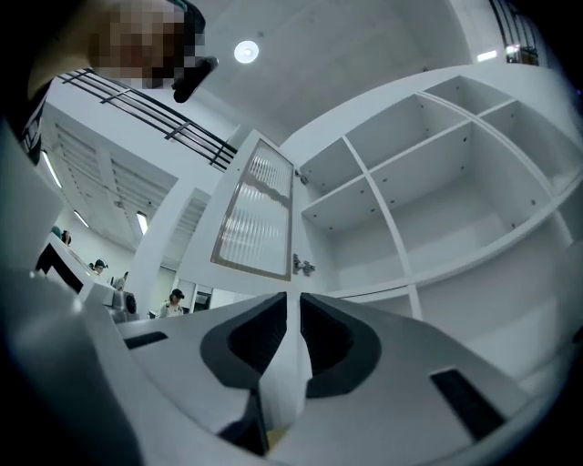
Find which of the spot at pixel 337,257 and the spot at pixel 270,243 lies farther from the camera. -> The spot at pixel 337,257
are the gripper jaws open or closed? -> they're nearly closed, with just a narrow gap between them.
What's the distance between the spot at pixel 337,257 and the spot at 257,215? -> ~42.2 centimeters
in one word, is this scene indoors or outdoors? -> indoors
Distance from camera: which is greater, the spot at 257,215 or the spot at pixel 348,245? -> The spot at pixel 348,245
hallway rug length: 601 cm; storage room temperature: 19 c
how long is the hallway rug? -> 601 cm
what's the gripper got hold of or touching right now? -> looks like the edge of a white cabinet door
Compute the norm of the vector from the spot at pixel 208,275 to the spot at pixel 270,243. -> ~17.9 centimeters
